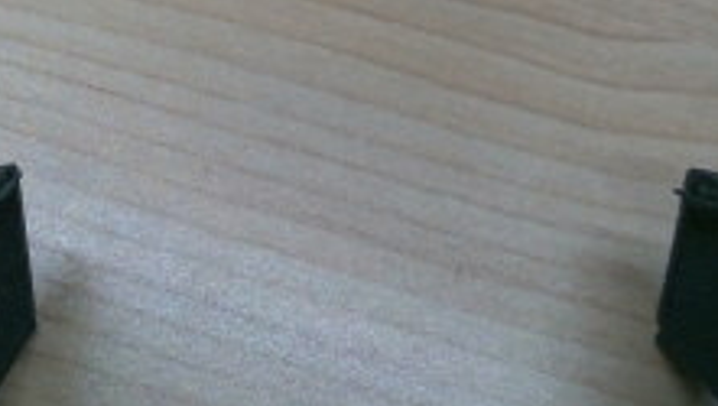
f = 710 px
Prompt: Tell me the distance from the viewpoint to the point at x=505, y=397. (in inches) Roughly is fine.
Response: It's 4 in away.

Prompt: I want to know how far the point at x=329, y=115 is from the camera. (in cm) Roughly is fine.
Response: It's about 11 cm away.

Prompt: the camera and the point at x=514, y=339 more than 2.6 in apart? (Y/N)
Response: Y

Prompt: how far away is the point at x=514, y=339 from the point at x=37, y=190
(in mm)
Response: 75 mm

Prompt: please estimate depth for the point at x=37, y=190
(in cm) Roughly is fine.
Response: Around 11 cm.

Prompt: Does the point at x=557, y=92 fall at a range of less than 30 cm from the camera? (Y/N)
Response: Y

